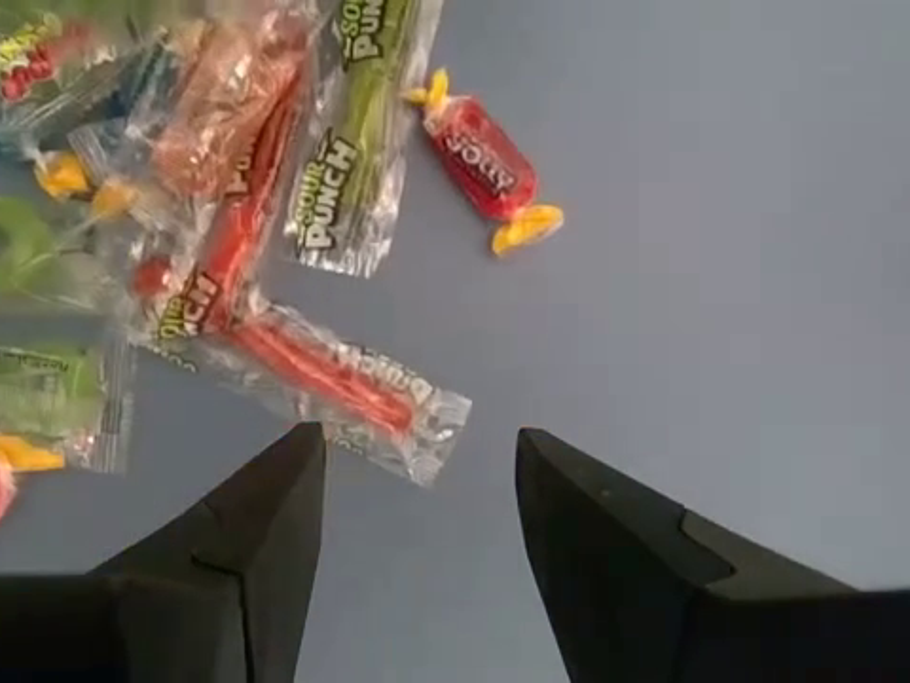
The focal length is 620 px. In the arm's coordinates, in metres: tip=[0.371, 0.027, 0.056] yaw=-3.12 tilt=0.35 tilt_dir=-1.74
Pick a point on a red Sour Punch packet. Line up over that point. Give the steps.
Red Sour Punch packet: pixel (327, 380)
Where the gripper would land: (394, 410)
Gap right in the image ≈ -0.019 m
Gap up in the image ≈ 0.008 m
Image right, in the arm's axes = (cos(yaw), sin(yaw)) = (cos(-3.12), sin(-3.12)) = (-1.000, -0.022)
Image up, in the arm's axes = (-sin(yaw), cos(yaw)) = (0.022, -1.000)
Move = gap right * image right + gap up * image up = -0.019 * (-1.000, -0.022) + 0.008 * (0.022, -1.000) = (0.019, -0.008) m
Goal = tip + move = (0.371, 0.027) + (0.019, -0.008) = (0.390, 0.019) m
Length of the move = sqrt(0.019^2 + (-0.008)^2) = 0.021 m
Lined up already (within 0.02 m)? 0.021 >= 0.02, so no
